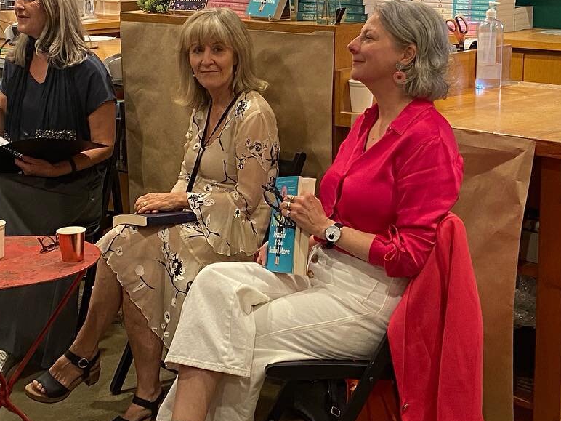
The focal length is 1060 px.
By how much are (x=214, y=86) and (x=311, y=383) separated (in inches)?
42.8

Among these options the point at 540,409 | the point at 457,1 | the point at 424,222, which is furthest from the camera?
the point at 457,1

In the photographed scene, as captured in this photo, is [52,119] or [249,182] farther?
[52,119]

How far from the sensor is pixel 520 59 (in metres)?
5.42

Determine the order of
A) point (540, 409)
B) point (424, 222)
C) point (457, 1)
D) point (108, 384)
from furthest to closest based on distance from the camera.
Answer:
point (457, 1) > point (108, 384) > point (540, 409) > point (424, 222)

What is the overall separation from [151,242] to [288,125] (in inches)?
25.2

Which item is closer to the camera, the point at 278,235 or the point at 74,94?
the point at 278,235

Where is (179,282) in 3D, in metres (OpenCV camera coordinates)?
(-0.33, 0.23, 3.43)

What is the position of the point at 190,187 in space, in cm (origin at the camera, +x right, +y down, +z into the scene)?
(-31, -8, 361)

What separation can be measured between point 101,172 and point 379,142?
65.1 inches

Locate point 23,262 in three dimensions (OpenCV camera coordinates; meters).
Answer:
(-0.75, 0.15, 3.07)

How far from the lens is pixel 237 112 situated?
3488 mm

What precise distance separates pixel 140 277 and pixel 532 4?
3399mm

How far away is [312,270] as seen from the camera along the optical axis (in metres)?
3.03

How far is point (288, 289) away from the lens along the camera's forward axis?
3043 millimetres

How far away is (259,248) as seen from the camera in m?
3.42

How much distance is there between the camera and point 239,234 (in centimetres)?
343

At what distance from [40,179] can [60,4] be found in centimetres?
70

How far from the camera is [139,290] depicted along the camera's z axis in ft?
11.4

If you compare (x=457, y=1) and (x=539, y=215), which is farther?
(x=457, y=1)

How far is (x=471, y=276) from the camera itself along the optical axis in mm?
2786

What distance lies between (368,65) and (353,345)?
76 centimetres

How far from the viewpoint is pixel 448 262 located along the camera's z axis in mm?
2744
